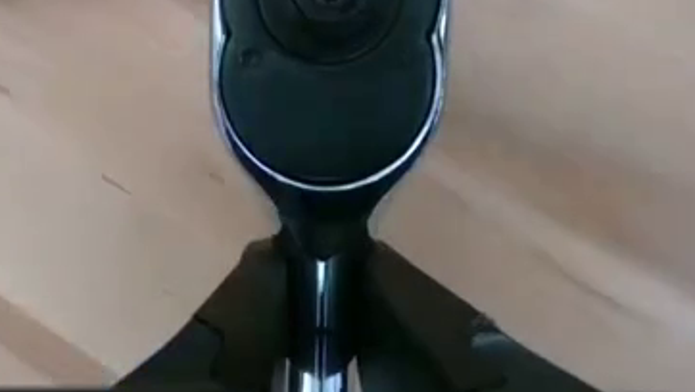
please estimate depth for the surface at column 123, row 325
14.9 centimeters

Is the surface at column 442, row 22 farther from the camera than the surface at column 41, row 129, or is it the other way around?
the surface at column 41, row 129

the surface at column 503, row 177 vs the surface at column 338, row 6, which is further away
the surface at column 503, row 177

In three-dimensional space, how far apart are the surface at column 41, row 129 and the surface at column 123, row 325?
5.3 centimeters

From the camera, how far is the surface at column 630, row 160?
14.2 centimeters

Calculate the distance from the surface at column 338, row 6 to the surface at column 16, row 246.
11.1 centimeters

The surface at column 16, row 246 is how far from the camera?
14.7 centimeters

